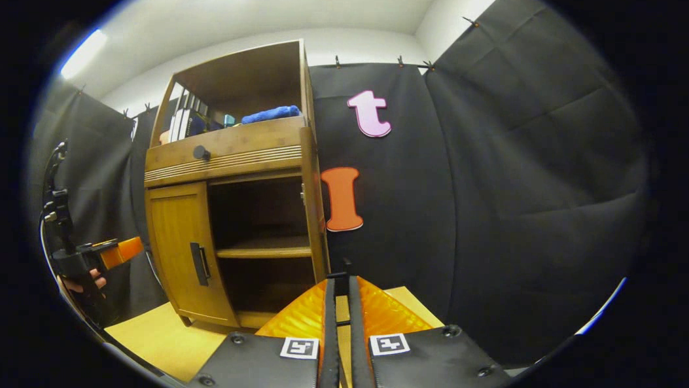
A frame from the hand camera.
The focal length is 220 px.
Query: What's the camera's distance to pixel x=349, y=91?
[a] 30.5 cm
[b] 52.5 cm
[c] 90.3 cm
[d] 17.7 cm
Result: c
Query: Please give distance of pixel x=291, y=240 from pixel x=447, y=59.
[a] 59.0 cm
[b] 122.8 cm
[c] 13.6 cm
[d] 28.3 cm
Result: b
Query: Range to pixel x=398, y=76?
[a] 55.4 cm
[b] 32.8 cm
[c] 93.5 cm
[d] 157.7 cm
Result: c
